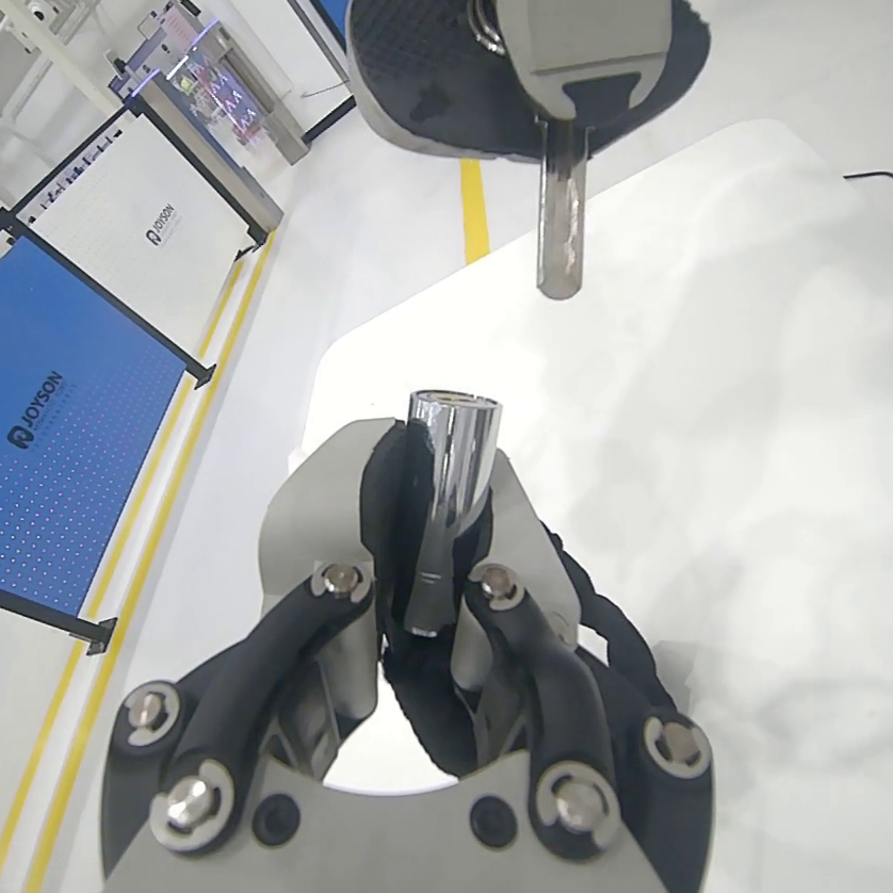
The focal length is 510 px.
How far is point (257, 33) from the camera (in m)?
4.076
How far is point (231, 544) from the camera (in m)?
1.828
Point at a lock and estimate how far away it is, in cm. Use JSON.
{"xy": [457, 444], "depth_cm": 9.9}
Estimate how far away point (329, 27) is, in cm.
419.2
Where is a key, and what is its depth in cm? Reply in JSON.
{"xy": [558, 230], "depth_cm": 8.4}
